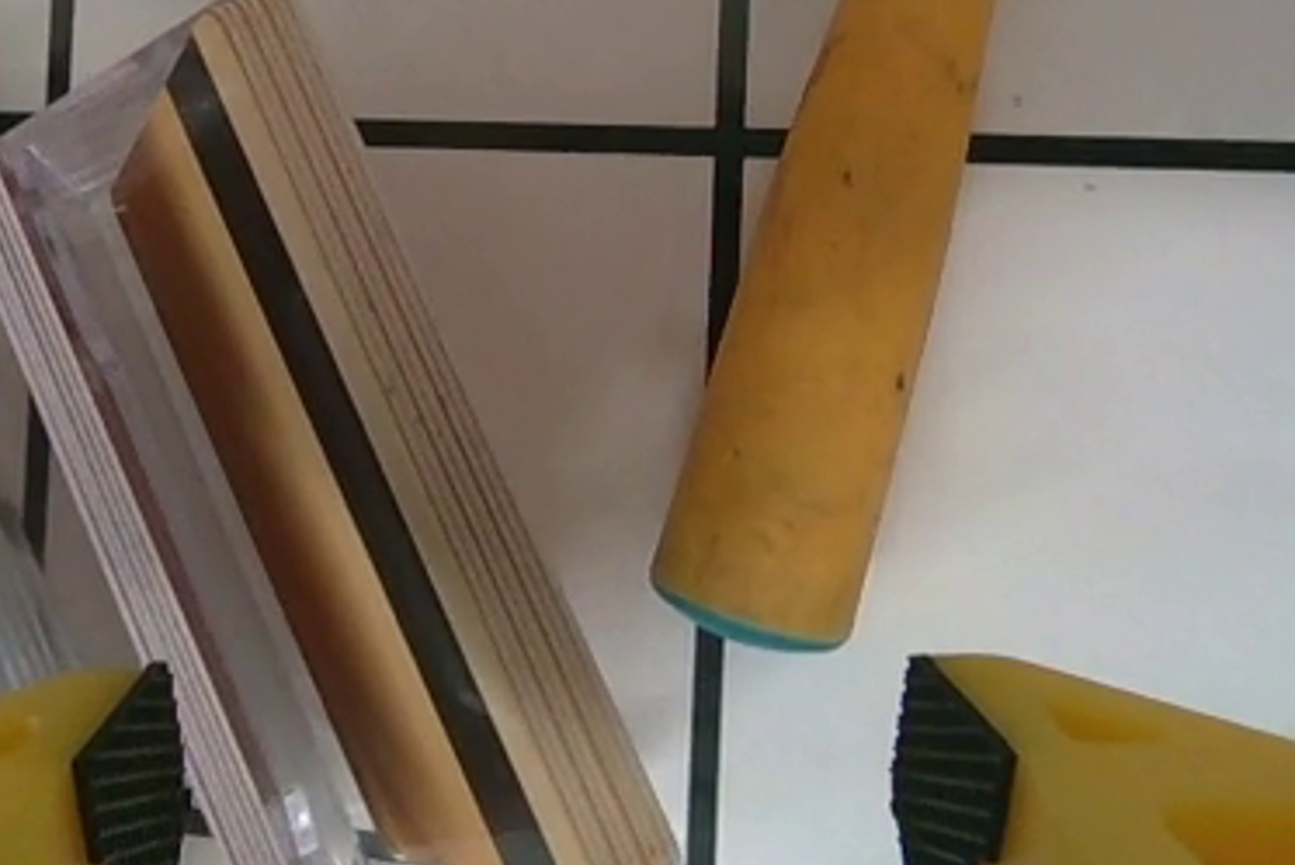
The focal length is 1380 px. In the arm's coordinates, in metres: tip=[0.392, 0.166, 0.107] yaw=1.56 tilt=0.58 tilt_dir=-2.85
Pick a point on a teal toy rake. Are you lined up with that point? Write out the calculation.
Teal toy rake: at (873, 286)
Where the gripper would land: (579, 673)
Offset right in the picture: about 0.027 m
Offset up in the picture: about 0.032 m
Picture right, in the arm's axes = (cos(yaw), sin(yaw)) = (cos(1.56), sin(1.56)) = (0.011, 1.000)
Picture up, in the arm's axes = (-sin(yaw), cos(yaw)) = (-1.000, 0.011)
Move = offset right * picture right + offset up * picture up = 0.027 * (0.011, 1.000) + 0.032 * (-1.000, 0.011) = (-0.032, 0.027) m
New position = tip + move = (0.392, 0.166) + (-0.032, 0.027) = (0.360, 0.193) m
Distance to move = sqrt((-0.032)^2 + 0.027^2) = 0.042 m
Lined up (within 0.02 m)? 0.042 >= 0.02, so no
